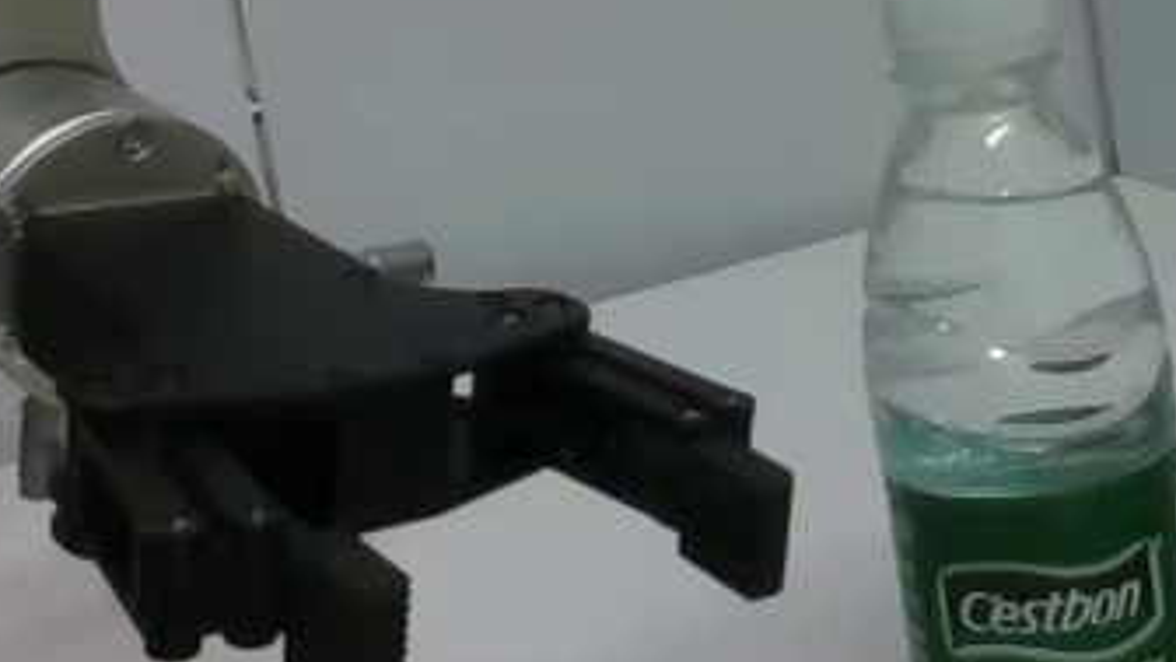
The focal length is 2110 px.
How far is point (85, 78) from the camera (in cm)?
42.8
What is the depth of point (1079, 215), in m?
0.401
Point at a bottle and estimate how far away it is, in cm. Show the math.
Pixel: (1020, 362)
Edge pixels: (880, 441), (1175, 398)
Span in pixels = sqrt((1175 - 880)^2 + (441 - 398)^2) = 298 px
Physical span ≈ 5.7 cm
Depth = focal length * physical span / span in pixels = 2110 * 5.7 / 298 = 40.4 cm
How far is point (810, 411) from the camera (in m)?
0.694
